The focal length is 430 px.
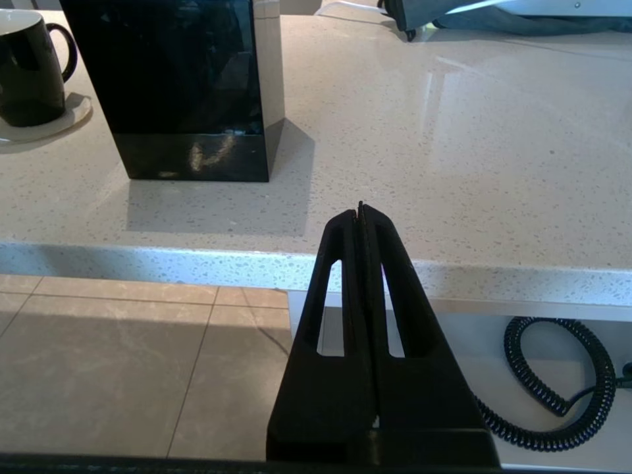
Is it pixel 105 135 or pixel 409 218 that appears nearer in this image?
pixel 409 218

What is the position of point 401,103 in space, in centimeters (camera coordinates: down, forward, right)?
(-15.5, 49.0, 9.9)

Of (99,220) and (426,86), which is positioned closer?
(99,220)

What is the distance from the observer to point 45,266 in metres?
0.34

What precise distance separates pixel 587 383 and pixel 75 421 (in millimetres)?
1182

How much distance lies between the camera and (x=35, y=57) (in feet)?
1.38

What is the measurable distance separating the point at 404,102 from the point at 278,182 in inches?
8.11

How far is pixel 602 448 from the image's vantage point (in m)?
0.59

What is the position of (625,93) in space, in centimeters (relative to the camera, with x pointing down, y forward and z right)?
(-17.6, 50.6, 37.7)

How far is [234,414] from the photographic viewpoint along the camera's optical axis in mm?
1110

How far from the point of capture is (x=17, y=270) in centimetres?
34.4

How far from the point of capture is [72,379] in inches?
46.53

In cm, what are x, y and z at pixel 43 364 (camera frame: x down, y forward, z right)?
(36.6, 121.4, -78.4)

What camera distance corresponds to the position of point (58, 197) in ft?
1.21

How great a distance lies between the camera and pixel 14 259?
13.20 inches

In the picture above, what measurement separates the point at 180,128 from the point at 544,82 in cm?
45.0

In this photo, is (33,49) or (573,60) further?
(573,60)

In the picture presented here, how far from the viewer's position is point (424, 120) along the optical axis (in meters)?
0.46

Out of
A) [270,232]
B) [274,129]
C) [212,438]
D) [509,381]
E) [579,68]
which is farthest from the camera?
[212,438]

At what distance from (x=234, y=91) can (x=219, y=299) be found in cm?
110.9

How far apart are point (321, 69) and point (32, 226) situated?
386 mm

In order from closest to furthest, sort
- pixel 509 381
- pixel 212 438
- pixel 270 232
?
pixel 270 232
pixel 509 381
pixel 212 438

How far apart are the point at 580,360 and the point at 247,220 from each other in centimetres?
64.6
